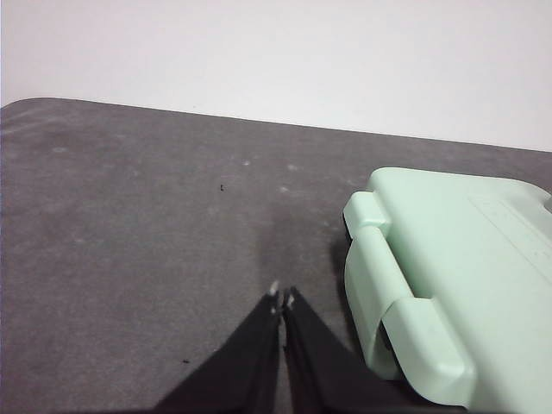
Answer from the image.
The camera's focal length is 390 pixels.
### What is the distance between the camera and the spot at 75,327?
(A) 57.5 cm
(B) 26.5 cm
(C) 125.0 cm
B

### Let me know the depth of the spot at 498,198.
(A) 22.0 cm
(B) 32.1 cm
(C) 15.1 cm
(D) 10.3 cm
B

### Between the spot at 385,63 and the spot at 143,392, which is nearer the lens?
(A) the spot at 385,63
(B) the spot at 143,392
B

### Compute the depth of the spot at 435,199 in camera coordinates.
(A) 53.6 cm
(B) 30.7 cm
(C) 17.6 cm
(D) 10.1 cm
B

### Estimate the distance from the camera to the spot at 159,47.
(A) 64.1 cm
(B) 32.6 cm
A

